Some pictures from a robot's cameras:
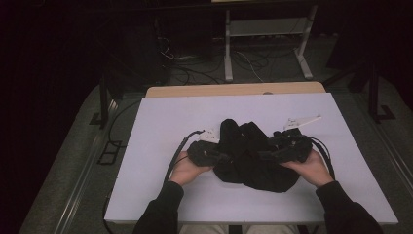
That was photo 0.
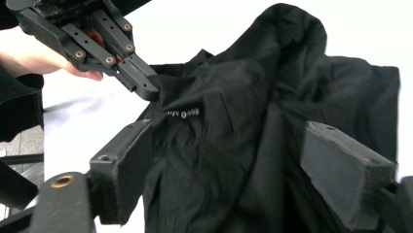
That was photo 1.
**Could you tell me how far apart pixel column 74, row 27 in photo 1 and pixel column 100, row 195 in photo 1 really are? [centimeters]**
I'd say 16.9 cm.

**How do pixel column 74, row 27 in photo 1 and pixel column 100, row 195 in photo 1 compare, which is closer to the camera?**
Pixel column 100, row 195 in photo 1, by the look of it.

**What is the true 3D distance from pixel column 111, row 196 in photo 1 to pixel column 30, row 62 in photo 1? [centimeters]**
Close to 22.8 cm.

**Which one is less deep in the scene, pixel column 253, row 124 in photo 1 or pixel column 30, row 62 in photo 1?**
Pixel column 253, row 124 in photo 1 is closest.

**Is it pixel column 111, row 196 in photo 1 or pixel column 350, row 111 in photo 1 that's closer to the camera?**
It's pixel column 111, row 196 in photo 1.

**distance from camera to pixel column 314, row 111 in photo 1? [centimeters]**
It's 18.0 cm away.

